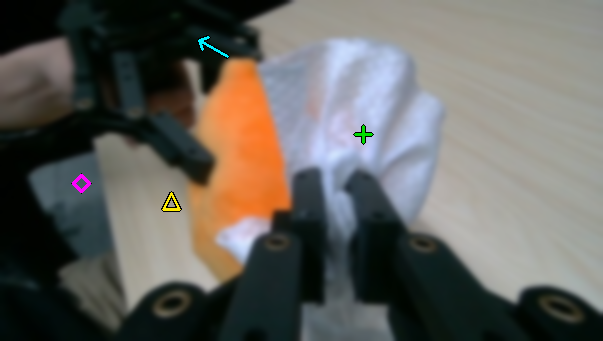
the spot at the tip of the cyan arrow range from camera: 0.184 meters
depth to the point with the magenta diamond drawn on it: 1.338 meters
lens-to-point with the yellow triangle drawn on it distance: 0.282 meters
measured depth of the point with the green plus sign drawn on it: 0.105 meters
